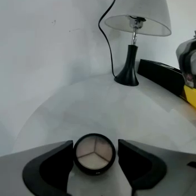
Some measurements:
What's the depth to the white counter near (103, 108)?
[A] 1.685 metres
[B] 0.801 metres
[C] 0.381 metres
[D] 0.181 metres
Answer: D
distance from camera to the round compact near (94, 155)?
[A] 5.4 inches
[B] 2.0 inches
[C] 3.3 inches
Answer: C
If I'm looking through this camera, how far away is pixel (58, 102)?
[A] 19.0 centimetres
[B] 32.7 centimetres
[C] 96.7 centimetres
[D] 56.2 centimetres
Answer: A
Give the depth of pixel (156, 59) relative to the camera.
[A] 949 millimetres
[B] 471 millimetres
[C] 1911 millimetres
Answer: B
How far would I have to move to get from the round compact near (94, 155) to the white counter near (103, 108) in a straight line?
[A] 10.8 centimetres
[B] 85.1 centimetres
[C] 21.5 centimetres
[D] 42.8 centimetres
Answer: A
